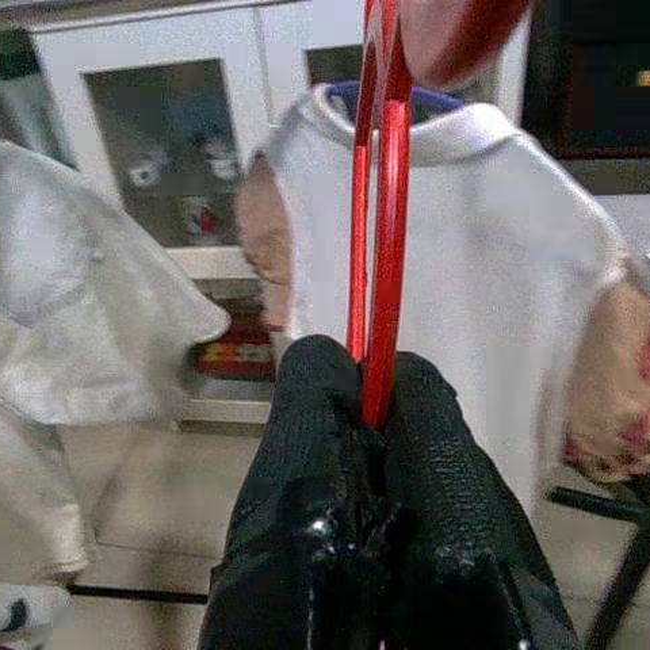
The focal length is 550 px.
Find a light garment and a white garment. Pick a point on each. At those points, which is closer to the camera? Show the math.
Light garment: pixel (34, 312), depth: about 59.0 cm
White garment: pixel (512, 251), depth: about 38.2 cm
Comparison: 38.2 < 59.0
Answer: white garment
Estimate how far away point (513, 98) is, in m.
0.822
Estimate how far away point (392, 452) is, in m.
0.069
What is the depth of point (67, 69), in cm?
90.2
